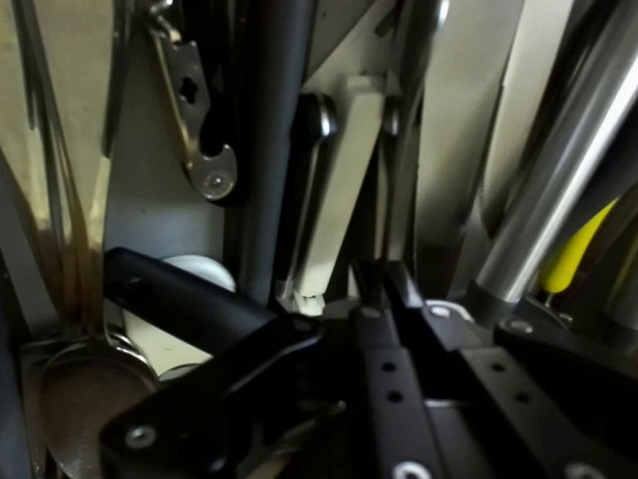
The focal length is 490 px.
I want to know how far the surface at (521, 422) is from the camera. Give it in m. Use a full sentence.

Along the camera's viewing axis, the surface at (521, 422) is 0.083 meters out.

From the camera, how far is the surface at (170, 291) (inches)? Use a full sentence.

Measured from the camera, the surface at (170, 291) is 7.0 inches away.

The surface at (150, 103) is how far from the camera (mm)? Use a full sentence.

Measured from the camera, the surface at (150, 103) is 152 millimeters away.

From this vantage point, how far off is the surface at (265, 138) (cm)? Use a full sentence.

Looking through the camera, the surface at (265, 138) is about 16.4 centimeters away.

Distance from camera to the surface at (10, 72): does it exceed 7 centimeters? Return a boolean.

true

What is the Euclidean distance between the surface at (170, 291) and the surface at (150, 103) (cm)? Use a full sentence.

Measured point to point, the surface at (170, 291) and the surface at (150, 103) are 6.8 centimeters apart.

